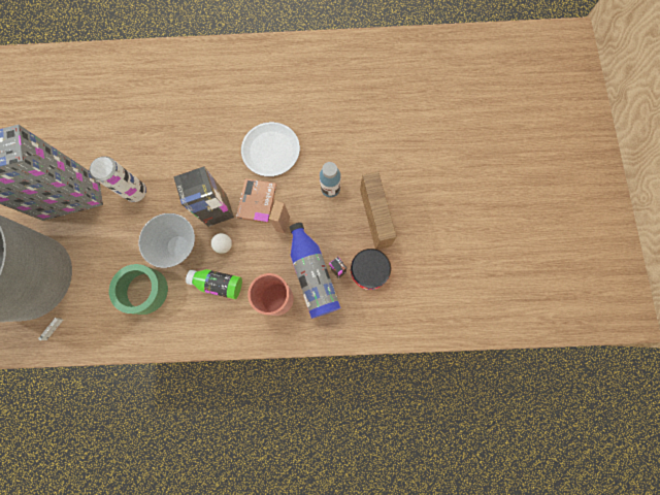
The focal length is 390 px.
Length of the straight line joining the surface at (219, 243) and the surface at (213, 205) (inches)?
3 inches

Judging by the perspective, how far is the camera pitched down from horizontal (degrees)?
77 deg

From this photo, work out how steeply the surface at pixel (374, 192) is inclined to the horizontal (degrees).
0 deg

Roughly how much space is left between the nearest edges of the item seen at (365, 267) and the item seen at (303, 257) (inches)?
2 inches

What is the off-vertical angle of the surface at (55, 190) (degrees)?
0 deg

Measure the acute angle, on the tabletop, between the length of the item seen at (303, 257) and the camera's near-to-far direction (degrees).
14 deg

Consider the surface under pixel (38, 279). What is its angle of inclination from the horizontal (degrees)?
86 deg

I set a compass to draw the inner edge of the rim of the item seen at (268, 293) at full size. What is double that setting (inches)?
3 inches

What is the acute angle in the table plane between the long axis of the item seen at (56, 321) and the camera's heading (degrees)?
39 deg

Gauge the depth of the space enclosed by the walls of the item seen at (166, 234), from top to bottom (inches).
2 inches

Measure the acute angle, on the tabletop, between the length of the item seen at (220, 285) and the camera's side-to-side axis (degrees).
13 deg

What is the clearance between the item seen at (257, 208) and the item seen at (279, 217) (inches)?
1 inch

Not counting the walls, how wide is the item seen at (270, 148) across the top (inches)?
5 inches

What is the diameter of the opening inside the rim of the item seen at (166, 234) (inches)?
4 inches

